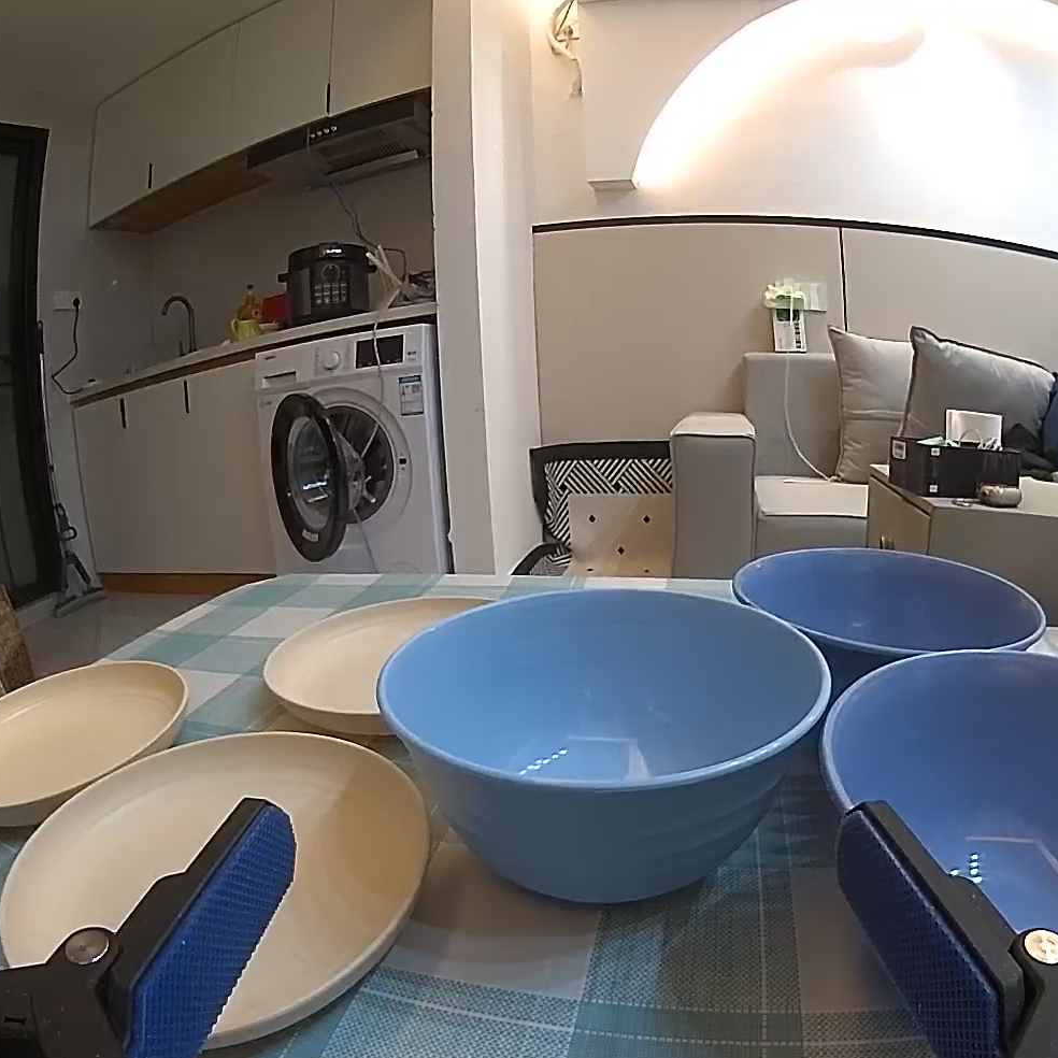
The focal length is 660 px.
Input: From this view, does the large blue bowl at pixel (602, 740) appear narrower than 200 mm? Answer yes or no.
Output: yes
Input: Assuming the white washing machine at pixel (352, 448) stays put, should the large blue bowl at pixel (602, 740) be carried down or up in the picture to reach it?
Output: up
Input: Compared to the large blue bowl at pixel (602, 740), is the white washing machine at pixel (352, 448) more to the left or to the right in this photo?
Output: left
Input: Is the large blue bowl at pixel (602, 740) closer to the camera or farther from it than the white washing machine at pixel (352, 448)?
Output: closer
